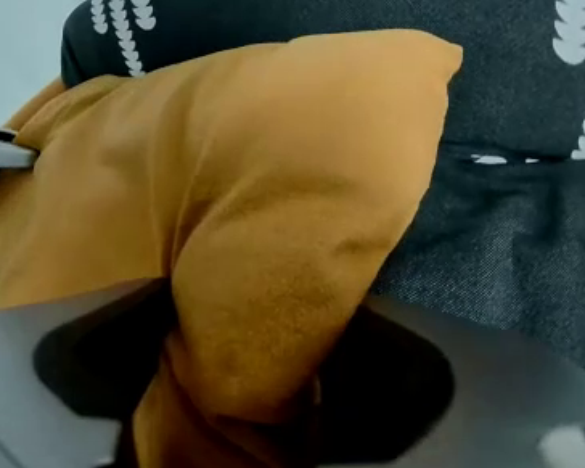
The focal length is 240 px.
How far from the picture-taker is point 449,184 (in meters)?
0.242

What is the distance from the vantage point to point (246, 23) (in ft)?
0.677

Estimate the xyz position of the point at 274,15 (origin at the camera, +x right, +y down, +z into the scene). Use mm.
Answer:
(-10, -230, 194)

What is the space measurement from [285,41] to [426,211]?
0.229 metres

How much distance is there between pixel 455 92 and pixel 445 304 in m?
0.200

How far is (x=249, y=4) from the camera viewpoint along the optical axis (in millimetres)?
189

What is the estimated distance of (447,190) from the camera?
0.236 meters

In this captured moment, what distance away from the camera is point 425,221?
0.217 m

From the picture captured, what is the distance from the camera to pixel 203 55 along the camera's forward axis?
248 mm

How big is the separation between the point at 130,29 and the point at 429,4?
0.410m

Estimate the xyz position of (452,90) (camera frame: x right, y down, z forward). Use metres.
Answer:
(0.172, -0.133, 0.207)

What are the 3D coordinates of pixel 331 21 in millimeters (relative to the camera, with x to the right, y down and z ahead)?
(50, -206, 188)

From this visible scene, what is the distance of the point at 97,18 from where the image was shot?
0.227m

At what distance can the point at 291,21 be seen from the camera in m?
0.196

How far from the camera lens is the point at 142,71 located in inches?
11.42
